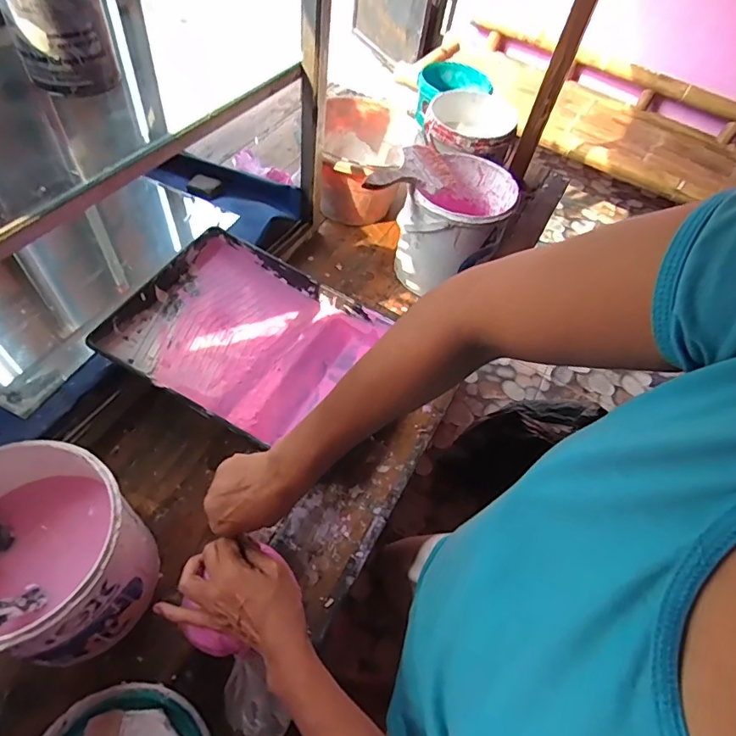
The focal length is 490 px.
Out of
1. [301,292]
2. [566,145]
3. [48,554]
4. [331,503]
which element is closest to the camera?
[48,554]

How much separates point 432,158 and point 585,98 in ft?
6.90

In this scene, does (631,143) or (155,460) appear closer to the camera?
(155,460)

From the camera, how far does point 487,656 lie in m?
0.25

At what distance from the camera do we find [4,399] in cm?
64.0

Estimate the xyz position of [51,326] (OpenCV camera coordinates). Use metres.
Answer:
(-0.693, -0.092, 1.063)

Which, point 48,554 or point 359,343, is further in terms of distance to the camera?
point 359,343

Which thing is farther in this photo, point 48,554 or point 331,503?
point 331,503

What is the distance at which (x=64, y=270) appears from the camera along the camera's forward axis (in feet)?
3.67

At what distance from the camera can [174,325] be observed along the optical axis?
712 mm

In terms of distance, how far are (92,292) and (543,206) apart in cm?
109.5

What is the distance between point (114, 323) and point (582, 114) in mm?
2467

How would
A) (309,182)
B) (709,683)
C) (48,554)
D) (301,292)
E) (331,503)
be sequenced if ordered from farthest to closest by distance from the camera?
(309,182) → (301,292) → (331,503) → (48,554) → (709,683)

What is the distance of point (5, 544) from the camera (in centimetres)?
48.7

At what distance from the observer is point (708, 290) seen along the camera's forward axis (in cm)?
19.8

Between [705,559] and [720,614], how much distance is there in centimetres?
1.8

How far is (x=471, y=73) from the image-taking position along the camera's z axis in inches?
42.92

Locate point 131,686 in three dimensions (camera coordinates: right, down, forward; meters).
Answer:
(-0.244, 0.328, 0.499)

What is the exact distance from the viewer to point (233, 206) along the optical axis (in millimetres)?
918

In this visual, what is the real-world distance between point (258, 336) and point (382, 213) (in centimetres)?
45.3

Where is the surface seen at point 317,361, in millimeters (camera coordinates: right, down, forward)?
(-79, -10, 764)

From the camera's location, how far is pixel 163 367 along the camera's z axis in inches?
26.52

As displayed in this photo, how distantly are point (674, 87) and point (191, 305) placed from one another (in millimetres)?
2594
